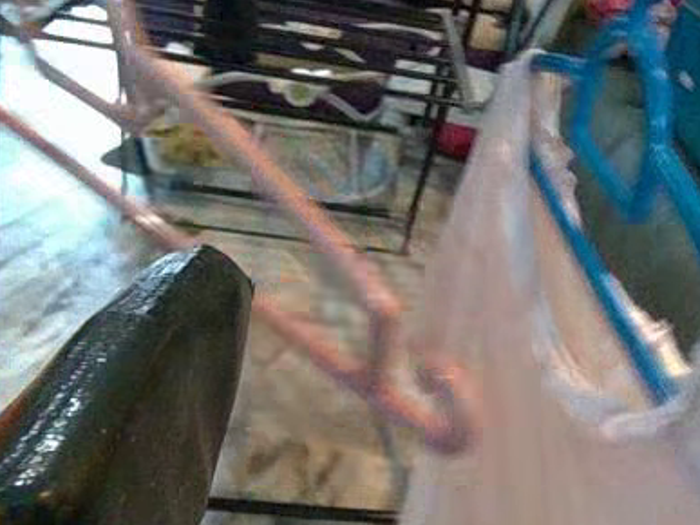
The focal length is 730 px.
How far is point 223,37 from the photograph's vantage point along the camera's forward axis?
3.078 feet

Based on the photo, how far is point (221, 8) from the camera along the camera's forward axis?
919 mm

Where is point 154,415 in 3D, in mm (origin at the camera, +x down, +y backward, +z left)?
(15, -71, 18)

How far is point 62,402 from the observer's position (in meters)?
0.067

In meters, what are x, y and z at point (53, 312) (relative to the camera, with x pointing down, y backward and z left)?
(0.081, -1.230, 0.474)

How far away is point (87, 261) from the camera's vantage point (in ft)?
4.423

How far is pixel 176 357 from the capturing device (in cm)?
7.7

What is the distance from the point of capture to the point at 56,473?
6.2cm

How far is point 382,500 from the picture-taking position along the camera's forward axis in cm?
97.3

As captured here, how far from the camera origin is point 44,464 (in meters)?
0.062

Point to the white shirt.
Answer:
(568, 516)
